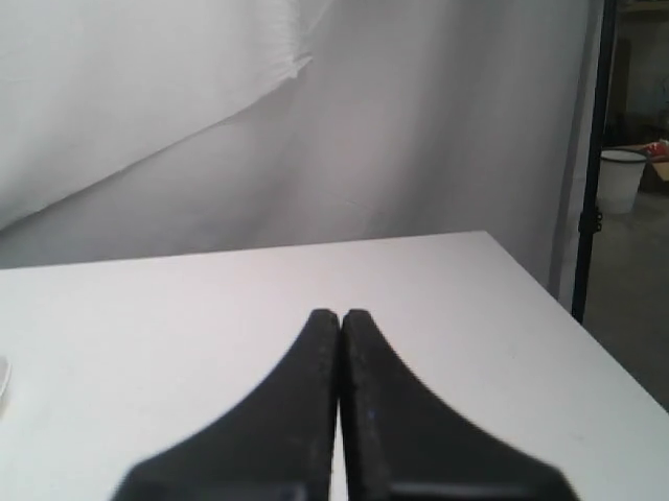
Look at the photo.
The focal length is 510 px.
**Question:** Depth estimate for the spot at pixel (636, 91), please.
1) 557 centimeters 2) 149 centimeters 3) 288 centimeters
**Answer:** 3)

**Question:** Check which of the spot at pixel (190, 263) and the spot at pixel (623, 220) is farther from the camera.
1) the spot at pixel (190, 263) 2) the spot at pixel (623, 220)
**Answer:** 2)

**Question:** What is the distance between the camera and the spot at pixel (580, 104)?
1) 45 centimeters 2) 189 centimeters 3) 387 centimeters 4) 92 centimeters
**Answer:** 4)

